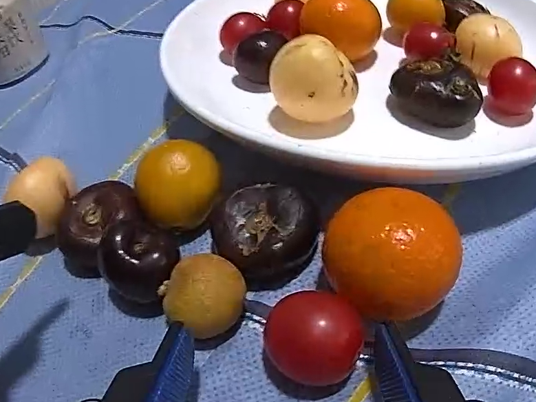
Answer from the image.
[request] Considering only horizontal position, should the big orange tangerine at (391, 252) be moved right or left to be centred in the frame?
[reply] left
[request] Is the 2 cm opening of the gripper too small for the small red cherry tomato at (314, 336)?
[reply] yes
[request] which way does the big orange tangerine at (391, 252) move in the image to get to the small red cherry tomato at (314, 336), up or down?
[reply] down
